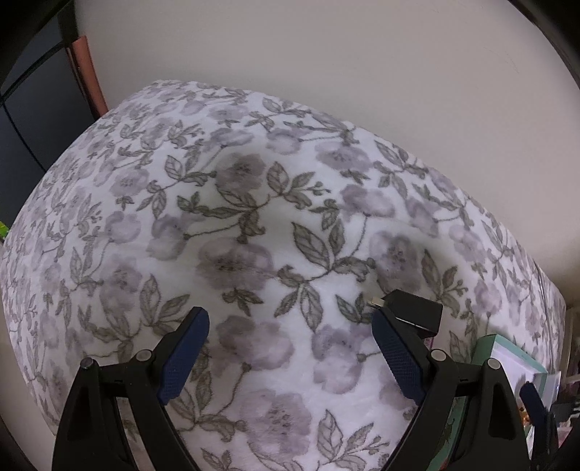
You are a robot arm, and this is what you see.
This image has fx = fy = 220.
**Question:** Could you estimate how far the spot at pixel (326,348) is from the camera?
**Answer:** Its depth is about 18.0 centimetres.

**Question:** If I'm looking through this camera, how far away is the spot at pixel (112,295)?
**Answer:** It's roughly 18.3 centimetres from the lens.

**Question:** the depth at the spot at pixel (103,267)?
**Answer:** It's about 19.5 centimetres away.

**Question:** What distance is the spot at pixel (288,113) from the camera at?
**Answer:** 32.1 centimetres from the camera.

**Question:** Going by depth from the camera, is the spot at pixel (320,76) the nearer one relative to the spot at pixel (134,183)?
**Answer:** no

